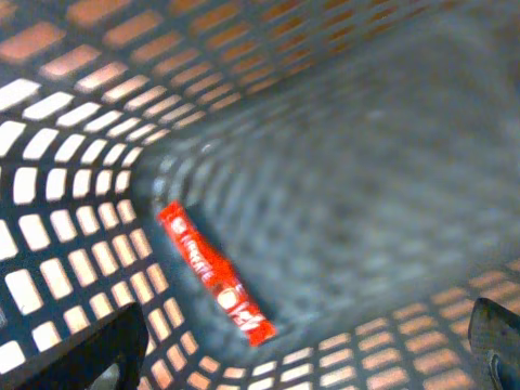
> What about the red packet, within 13 centimetres of the jaw tips?
No.
